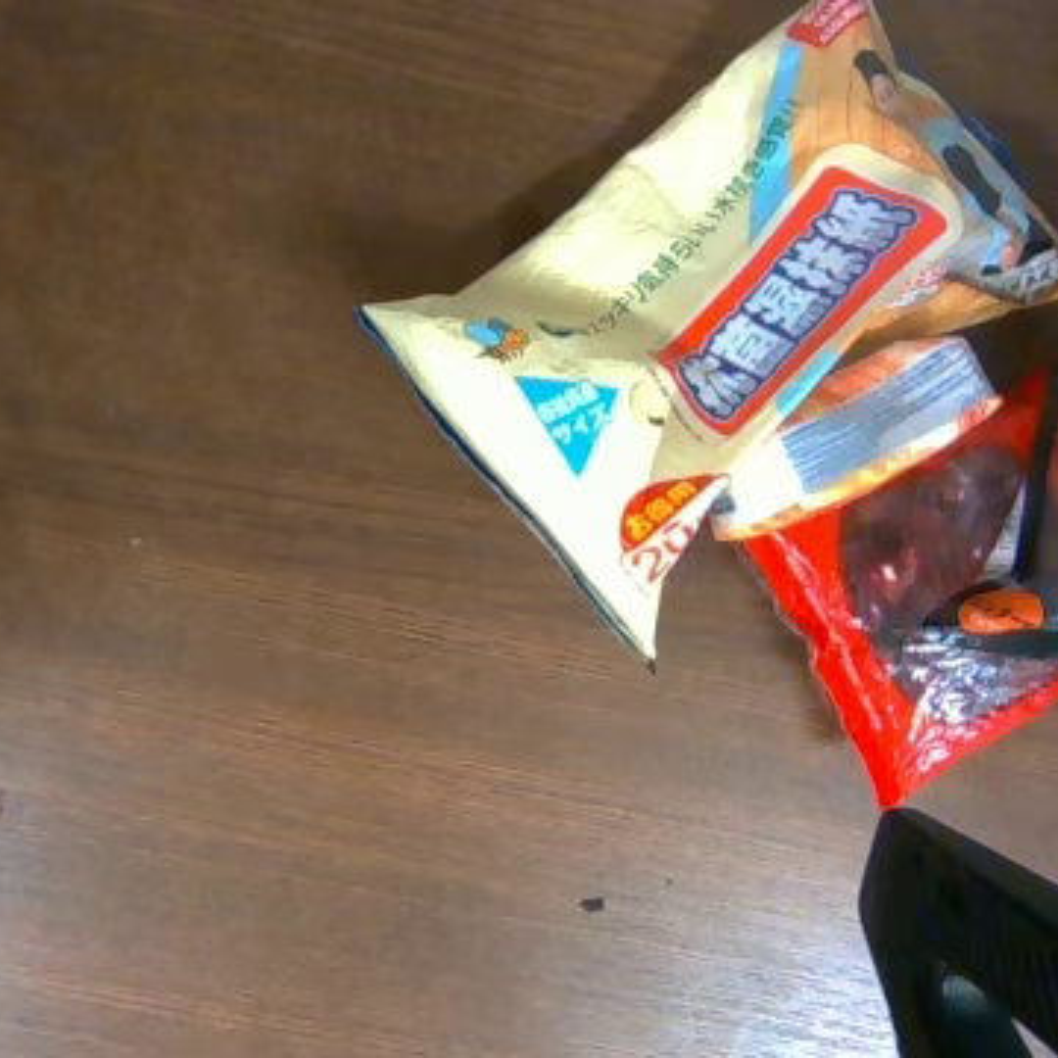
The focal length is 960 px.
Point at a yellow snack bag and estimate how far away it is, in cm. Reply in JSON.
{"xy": [815, 221], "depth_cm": 28.0}
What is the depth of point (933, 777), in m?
0.309
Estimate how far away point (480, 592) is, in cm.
33.4
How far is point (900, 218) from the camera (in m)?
0.267
